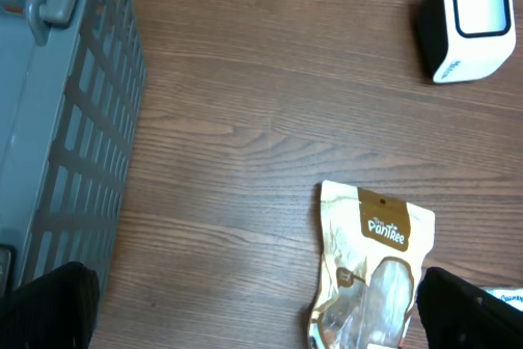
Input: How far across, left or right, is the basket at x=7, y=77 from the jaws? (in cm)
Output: left by 28.8 cm
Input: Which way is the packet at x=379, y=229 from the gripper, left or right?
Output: right
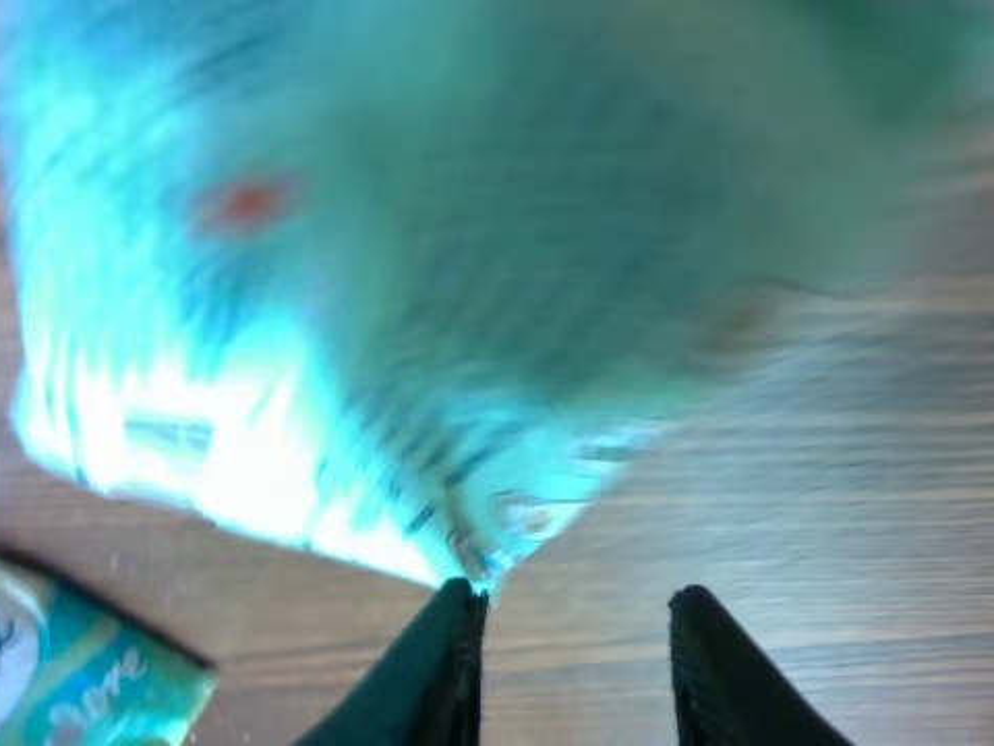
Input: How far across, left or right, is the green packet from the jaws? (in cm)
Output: left by 12.9 cm
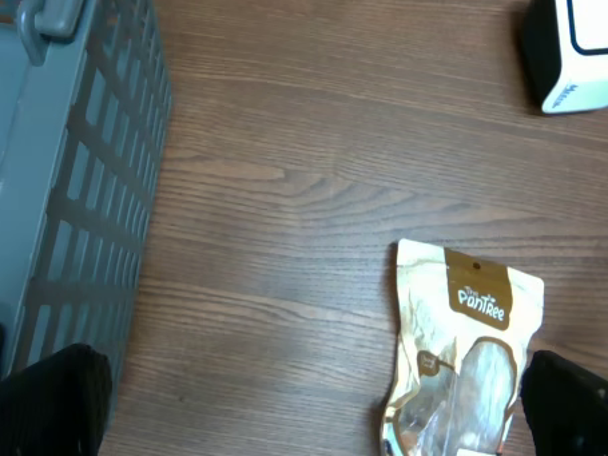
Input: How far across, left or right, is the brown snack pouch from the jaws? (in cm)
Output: right by 13.7 cm
